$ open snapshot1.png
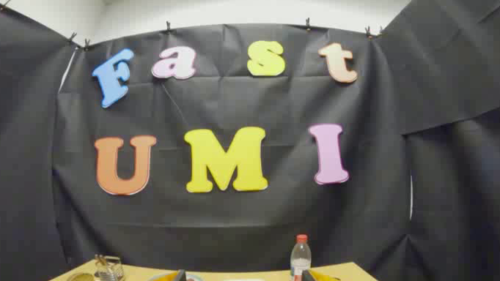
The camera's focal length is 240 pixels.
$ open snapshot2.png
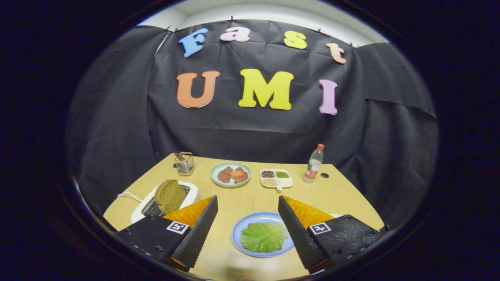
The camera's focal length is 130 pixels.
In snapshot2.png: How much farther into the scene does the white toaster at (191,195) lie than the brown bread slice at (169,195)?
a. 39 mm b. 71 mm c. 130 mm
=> a
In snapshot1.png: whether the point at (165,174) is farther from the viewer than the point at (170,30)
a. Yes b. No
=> b
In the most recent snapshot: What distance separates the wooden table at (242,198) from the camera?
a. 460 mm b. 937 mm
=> a
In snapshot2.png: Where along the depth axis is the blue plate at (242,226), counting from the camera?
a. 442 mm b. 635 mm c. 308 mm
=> c
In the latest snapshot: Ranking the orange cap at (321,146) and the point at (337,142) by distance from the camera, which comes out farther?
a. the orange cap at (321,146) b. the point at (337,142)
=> b
